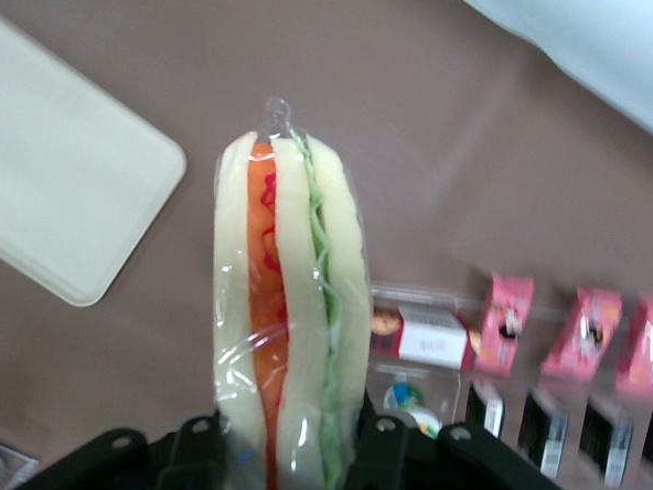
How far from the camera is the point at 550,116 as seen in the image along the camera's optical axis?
1.871ft

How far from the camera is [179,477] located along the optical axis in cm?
8.3

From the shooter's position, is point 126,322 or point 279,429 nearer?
point 279,429

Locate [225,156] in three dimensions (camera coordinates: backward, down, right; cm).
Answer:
(-16.2, -3.4, -3.8)

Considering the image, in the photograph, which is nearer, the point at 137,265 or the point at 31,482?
the point at 31,482

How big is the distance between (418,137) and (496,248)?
18.9 centimetres

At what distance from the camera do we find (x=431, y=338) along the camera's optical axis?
19.13 inches

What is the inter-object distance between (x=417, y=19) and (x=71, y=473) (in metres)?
0.607

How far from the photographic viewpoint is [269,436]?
11.6cm

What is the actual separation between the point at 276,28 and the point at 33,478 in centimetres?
57.5

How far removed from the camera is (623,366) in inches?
21.79

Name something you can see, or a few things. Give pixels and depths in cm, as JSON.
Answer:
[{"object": "sandwich", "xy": [291, 307], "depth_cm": 13.1}]

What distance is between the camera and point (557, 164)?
57.7 cm

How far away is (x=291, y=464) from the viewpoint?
112mm

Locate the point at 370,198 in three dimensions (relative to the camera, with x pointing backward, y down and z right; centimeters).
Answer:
(-58.2, -6.4, 6.0)

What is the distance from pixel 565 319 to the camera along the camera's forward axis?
1.957 ft

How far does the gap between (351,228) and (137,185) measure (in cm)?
50.9

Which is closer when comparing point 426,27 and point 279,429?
point 279,429
